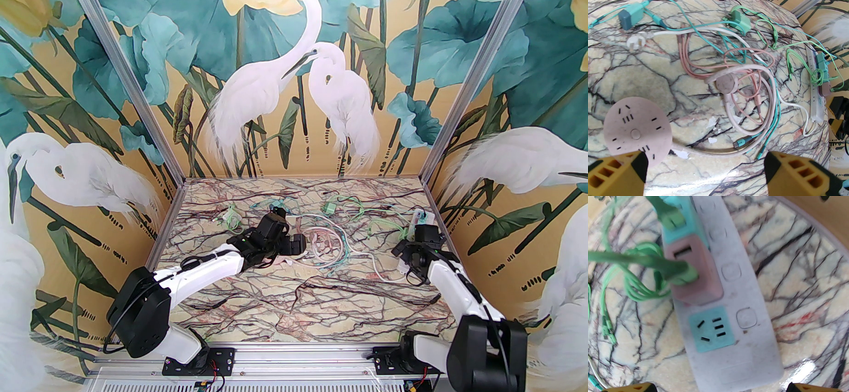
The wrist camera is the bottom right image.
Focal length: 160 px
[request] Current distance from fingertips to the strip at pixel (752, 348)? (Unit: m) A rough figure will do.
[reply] 0.04 metres
